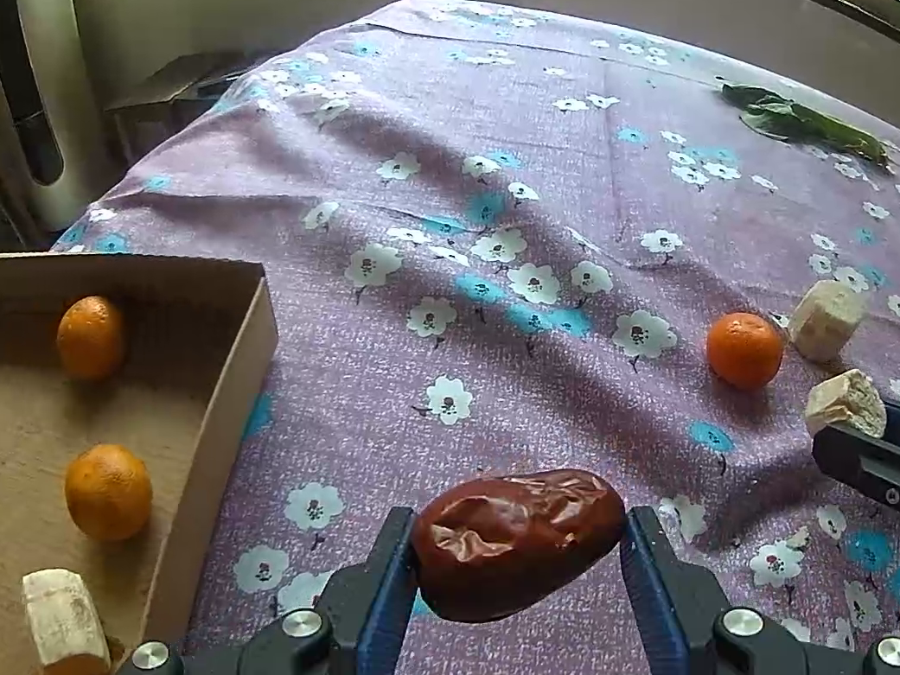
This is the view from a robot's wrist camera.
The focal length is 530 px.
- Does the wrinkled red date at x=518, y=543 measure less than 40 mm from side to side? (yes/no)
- Yes.
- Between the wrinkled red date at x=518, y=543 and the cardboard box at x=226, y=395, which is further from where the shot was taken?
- The cardboard box.
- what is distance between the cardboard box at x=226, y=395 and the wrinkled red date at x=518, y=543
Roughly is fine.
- 11 cm.
